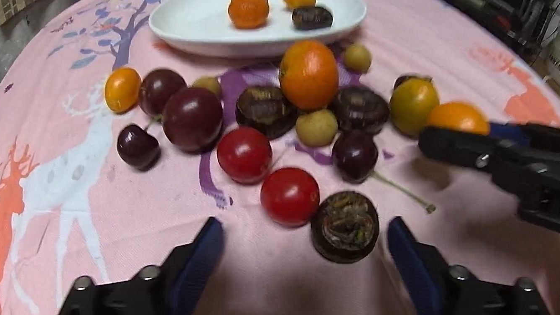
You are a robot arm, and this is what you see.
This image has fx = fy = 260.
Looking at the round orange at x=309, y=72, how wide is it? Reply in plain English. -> Something like 0.035m.
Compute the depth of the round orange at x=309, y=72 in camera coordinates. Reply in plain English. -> The camera is 0.138m from the round orange at x=309, y=72.
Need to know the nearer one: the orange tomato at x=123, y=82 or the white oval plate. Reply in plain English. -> It looks like the orange tomato is nearer.
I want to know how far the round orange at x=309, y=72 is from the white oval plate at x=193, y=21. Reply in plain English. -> 0.226m
